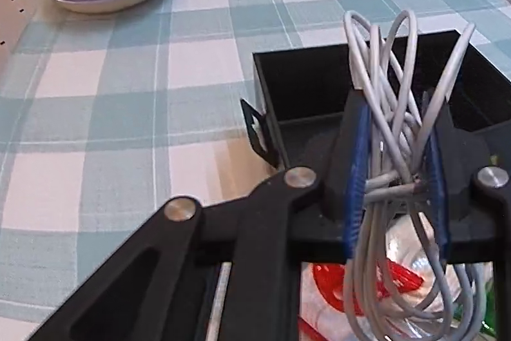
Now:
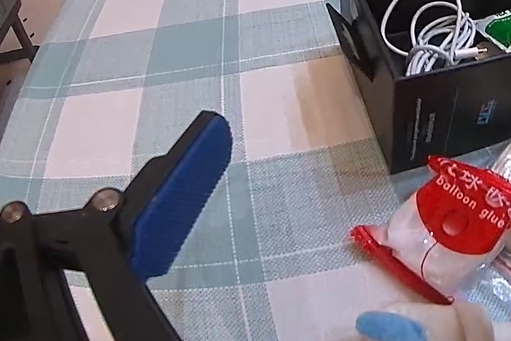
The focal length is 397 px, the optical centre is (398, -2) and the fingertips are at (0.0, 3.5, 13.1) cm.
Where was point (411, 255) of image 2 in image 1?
[308, 313]
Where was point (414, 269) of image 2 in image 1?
[311, 324]
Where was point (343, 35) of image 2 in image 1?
[252, 128]
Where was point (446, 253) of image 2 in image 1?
[336, 313]
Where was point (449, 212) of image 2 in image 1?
[337, 282]
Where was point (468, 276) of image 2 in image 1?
[355, 331]
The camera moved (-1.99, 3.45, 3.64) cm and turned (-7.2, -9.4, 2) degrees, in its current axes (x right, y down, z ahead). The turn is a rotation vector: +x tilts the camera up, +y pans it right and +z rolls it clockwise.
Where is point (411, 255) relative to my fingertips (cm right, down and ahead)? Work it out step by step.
Same point in image 1: (308, 313)
Lens distortion: too large to triangulate
Depth ≈ 14.2 cm
Right of the camera ≈ 0.5 cm
Down from the camera ≈ 10.8 cm
From the fingertips = (right, down, depth) − fingertips = (0.5, 10.8, 14.2) − (0.0, 3.5, 13.1) = (0.5, 7.3, 1.1) cm
Is that point where the fingertips would close? no
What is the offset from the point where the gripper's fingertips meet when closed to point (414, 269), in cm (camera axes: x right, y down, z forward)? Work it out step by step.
Same point in image 1: (311, 324)
Lens distortion: too large to triangulate
Depth ≈ 13.8 cm
Right of the camera ≈ 0.7 cm
Down from the camera ≈ 11.4 cm
From the fingertips = (right, down, depth) − fingertips = (0.7, 11.4, 13.8) − (0.0, 3.5, 13.1) = (0.7, 7.9, 0.7) cm
Is that point where the fingertips would close? no
